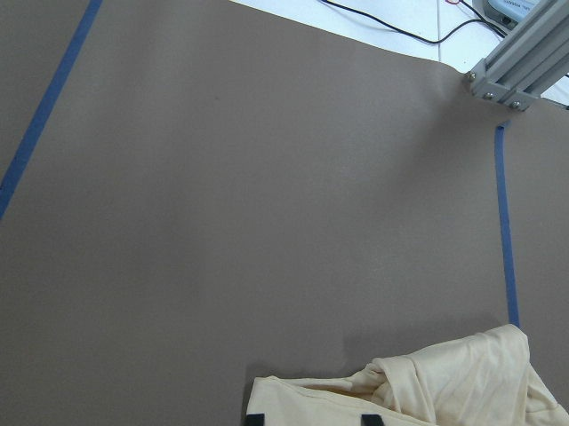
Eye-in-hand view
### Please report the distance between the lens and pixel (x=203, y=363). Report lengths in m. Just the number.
0.270

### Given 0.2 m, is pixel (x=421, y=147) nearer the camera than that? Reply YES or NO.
NO

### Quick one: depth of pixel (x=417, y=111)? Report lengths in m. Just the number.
0.406

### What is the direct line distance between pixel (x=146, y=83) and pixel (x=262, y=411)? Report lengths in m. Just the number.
0.265

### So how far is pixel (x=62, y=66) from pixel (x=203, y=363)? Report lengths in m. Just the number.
0.255

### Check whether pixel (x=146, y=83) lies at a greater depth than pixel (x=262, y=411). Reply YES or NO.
YES

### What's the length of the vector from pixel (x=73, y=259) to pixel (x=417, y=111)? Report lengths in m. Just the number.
0.328

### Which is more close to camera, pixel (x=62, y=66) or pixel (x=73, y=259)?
pixel (x=73, y=259)

